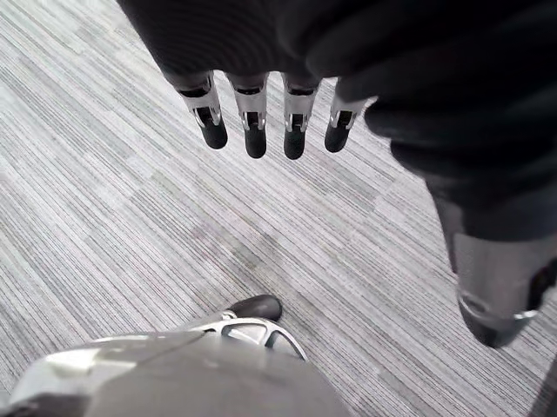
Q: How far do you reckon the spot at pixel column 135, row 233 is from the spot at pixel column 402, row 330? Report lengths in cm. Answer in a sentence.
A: The straight-line distance between the spot at pixel column 135, row 233 and the spot at pixel column 402, row 330 is 60.5 cm.
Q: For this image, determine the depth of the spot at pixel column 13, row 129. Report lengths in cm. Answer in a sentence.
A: Relative to the camera, the spot at pixel column 13, row 129 sits at a depth of 67.6 cm.
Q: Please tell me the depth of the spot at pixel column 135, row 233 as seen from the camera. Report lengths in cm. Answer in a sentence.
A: The spot at pixel column 135, row 233 has a depth from the camera of 59.6 cm.
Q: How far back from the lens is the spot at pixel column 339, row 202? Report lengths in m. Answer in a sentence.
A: From the viewpoint of this photo, the spot at pixel column 339, row 202 is 0.603 m away.
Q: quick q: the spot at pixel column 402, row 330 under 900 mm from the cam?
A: Yes
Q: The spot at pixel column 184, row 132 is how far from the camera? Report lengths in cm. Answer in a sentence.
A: The spot at pixel column 184, row 132 has a depth from the camera of 66.9 cm.
